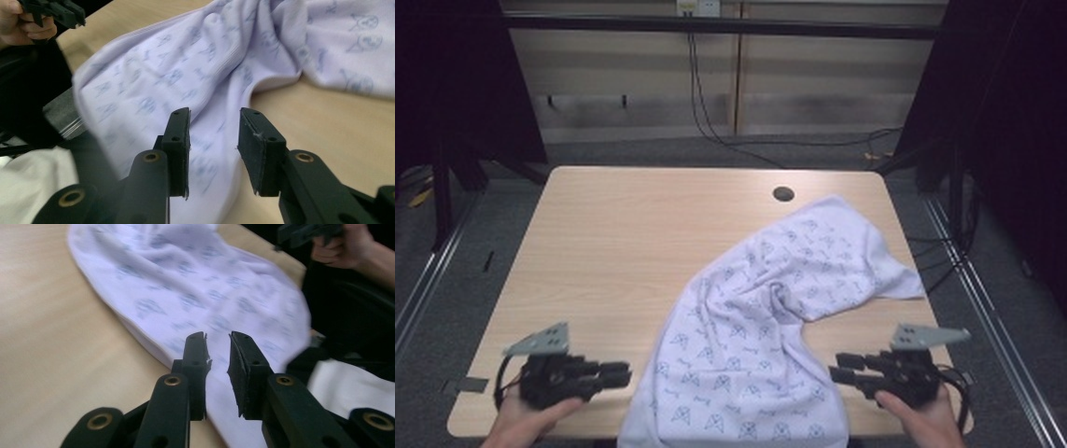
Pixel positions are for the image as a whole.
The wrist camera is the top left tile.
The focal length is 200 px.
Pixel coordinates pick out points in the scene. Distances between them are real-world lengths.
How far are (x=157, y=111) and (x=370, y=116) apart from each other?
0.203 meters

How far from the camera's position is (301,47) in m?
0.213

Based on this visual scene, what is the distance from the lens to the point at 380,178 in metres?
0.140

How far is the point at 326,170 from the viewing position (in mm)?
60

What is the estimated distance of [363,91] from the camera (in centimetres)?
18.0

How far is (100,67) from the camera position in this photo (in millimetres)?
327

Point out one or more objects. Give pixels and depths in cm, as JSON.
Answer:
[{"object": "cloth", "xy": [186, 84], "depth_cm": 25.3}]

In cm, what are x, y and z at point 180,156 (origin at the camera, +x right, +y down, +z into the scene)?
(-0.6, 1.6, 7.5)

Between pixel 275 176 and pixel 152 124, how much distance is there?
172 mm

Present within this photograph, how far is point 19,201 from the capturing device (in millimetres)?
243

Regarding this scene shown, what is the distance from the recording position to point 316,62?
0.705ft

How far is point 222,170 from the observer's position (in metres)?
0.175

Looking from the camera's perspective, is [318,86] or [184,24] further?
[184,24]

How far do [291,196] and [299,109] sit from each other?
14.7cm

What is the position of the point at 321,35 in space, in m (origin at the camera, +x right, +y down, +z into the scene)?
(0.147, -0.089, 0.236)

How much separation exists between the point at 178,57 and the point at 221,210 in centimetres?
21.2

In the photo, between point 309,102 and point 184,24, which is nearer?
point 309,102

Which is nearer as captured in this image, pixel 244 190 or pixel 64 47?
pixel 244 190
